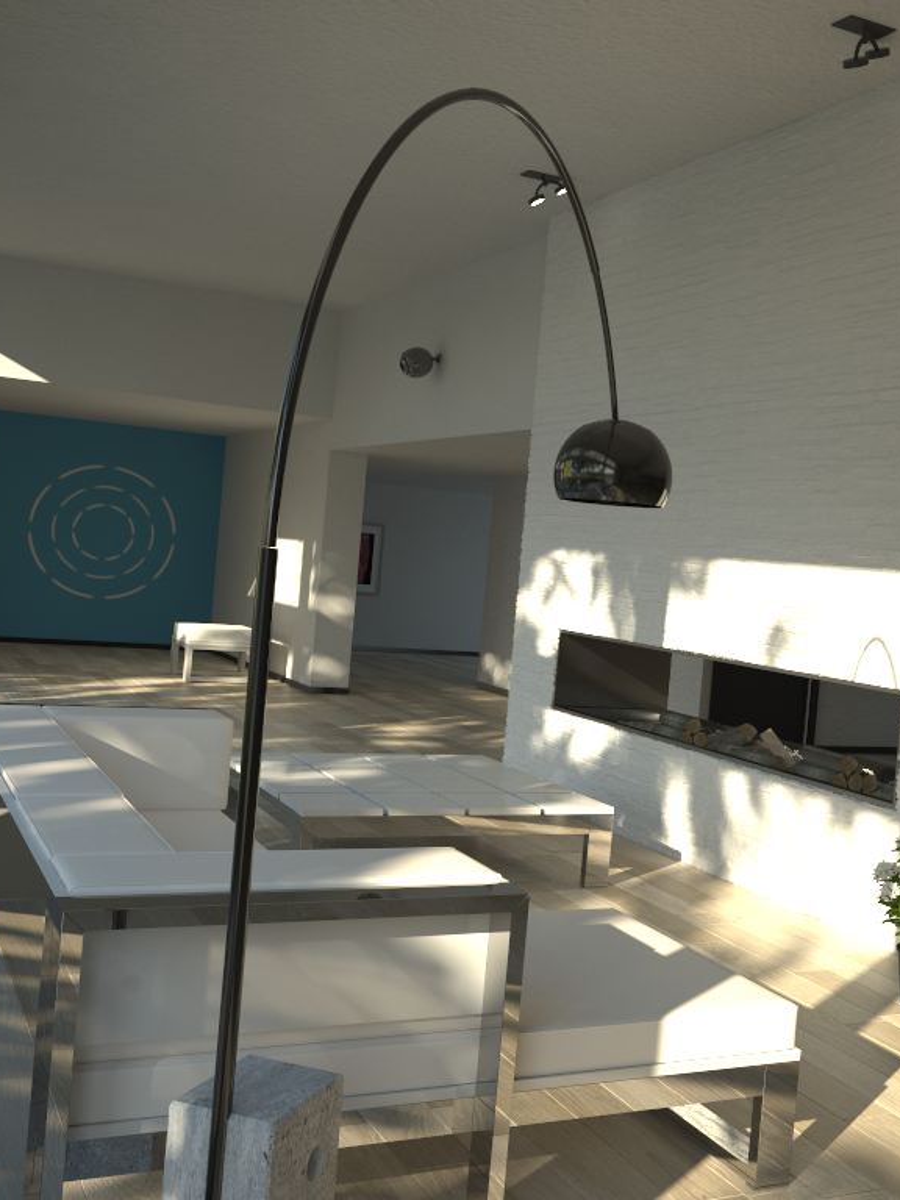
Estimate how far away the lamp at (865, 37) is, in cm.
456.3
